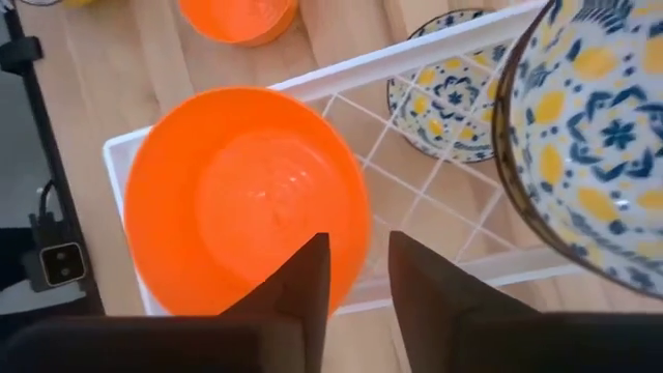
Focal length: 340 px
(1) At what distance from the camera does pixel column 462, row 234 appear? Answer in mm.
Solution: 333 mm
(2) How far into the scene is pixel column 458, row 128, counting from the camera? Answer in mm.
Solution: 308 mm
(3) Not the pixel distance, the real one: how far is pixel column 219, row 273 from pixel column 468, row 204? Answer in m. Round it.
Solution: 0.24 m
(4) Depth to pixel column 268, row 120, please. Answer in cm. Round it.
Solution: 17 cm
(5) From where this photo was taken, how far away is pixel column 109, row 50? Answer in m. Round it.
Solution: 0.38 m
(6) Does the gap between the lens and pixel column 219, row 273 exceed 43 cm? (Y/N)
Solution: N
